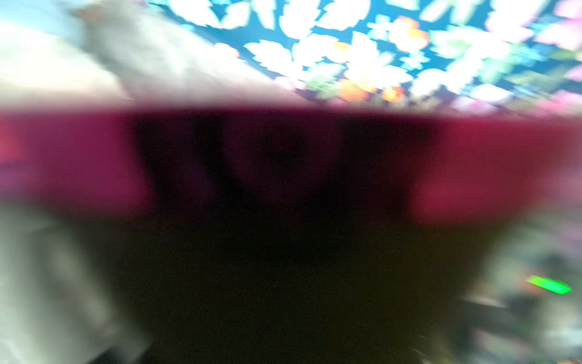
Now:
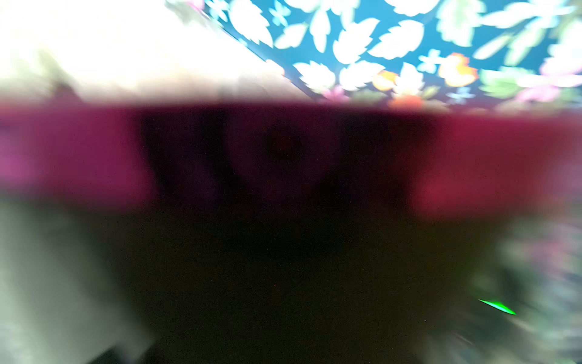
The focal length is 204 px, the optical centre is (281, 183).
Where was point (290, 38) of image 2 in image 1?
[235, 17]
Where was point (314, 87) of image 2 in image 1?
[270, 66]
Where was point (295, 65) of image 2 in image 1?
[245, 46]
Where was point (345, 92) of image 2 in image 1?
[302, 68]
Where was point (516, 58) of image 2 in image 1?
[463, 16]
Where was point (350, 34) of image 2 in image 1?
[295, 7]
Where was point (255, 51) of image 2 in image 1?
[204, 35]
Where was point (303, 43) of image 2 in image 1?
[250, 21]
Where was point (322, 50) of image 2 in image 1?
[271, 27]
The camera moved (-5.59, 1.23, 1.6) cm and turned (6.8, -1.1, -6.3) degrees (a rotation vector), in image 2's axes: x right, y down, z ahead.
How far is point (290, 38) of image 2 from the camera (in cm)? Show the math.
In image 1: (235, 17)
Lens distortion: small, but non-square pixels can throw off triangulation
Depth ≈ 34.4 cm
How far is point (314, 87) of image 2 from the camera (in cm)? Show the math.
In image 1: (270, 66)
Lens distortion: small, but non-square pixels can throw off triangulation
Depth ≈ 40.3 cm
